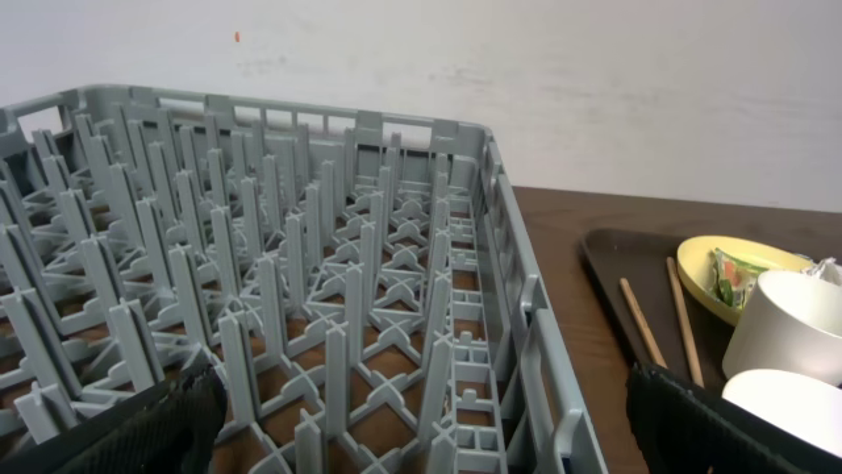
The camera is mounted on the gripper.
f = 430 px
Query: Report the 3D vector pointing from the gripper's fingertips to the white cup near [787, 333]. Axes: x right, y up, z forward. Units: cm.
Result: (23.9, -2.9, 18.1)
